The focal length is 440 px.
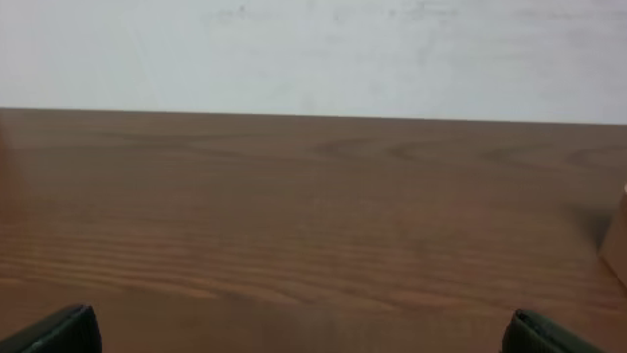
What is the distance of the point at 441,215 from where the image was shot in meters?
0.417

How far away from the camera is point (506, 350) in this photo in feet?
0.313

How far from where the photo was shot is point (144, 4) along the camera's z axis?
0.575 m

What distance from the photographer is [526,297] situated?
1.078 feet

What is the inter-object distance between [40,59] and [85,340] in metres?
0.675

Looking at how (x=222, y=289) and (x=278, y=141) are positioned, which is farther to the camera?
(x=278, y=141)

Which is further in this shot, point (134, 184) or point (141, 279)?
point (134, 184)

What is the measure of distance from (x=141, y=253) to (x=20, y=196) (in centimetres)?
18.3

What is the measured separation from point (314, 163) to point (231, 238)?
0.514ft

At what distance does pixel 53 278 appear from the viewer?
13.50 inches

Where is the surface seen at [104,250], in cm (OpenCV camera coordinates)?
(-18.4, 6.5, 37.4)

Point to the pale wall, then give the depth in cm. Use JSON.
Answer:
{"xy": [403, 15], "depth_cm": 55.9}

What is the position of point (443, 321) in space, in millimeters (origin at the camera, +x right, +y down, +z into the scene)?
(91, 102, 310)

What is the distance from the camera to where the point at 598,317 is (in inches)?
12.33

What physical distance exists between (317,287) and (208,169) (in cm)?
22.2

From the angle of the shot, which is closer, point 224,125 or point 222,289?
point 222,289

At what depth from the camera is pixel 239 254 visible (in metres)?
0.369

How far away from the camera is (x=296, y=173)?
1.595 ft
